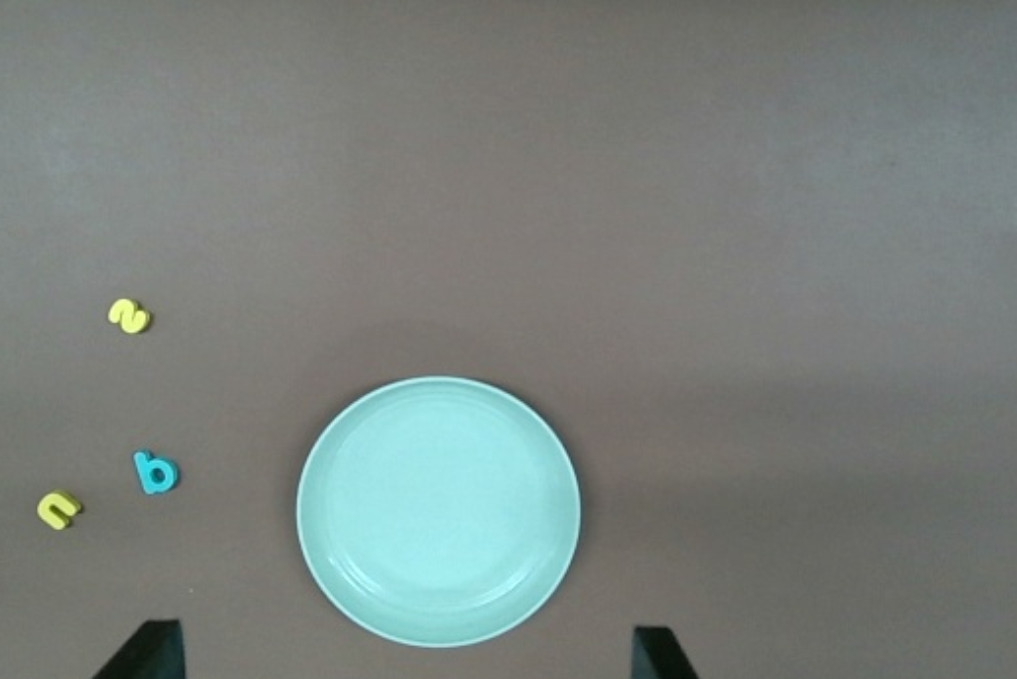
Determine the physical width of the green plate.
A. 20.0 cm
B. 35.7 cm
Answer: A. 20.0 cm
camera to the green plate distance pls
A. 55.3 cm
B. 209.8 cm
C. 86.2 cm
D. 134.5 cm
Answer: A. 55.3 cm
